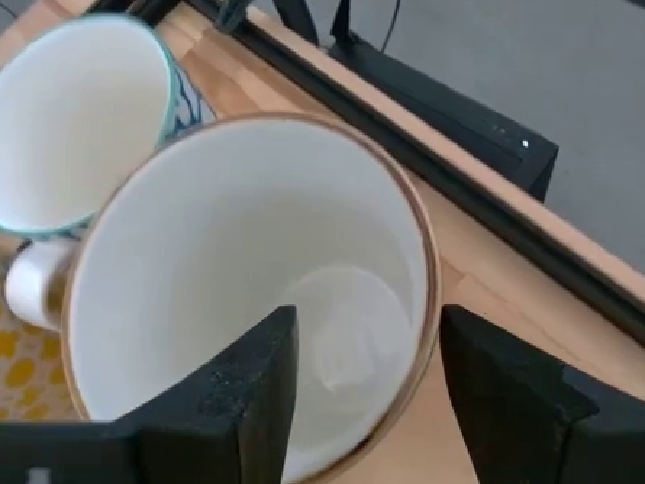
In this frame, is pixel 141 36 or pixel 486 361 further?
pixel 141 36

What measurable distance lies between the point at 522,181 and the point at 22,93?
67.3cm

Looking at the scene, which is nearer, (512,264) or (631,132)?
(512,264)

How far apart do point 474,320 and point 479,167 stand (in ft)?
0.981

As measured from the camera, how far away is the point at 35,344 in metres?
0.181

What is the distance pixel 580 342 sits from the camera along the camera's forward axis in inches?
12.70

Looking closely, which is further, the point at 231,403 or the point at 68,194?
the point at 68,194

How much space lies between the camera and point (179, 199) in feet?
0.438

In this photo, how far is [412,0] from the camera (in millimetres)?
1440

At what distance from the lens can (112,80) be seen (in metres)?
0.176

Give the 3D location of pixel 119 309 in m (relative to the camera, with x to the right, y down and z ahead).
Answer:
(-0.054, 0.018, 0.128)

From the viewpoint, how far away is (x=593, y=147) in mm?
1158

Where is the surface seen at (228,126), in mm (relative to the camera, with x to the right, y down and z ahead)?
(-25, -30, 125)

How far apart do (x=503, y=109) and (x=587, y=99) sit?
0.207 meters

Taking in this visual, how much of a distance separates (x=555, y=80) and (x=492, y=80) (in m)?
0.162

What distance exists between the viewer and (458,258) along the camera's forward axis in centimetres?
36.4

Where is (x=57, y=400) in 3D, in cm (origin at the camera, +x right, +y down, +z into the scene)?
(-11.2, 6.7, 20.0)

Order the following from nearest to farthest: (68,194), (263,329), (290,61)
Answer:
(263,329) < (68,194) < (290,61)

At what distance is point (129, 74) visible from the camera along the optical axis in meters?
0.171

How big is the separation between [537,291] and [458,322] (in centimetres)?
27.7

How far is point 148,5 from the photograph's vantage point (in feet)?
1.701

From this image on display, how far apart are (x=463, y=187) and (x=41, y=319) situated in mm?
301

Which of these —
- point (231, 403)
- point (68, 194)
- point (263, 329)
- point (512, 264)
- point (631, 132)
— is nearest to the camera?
point (231, 403)
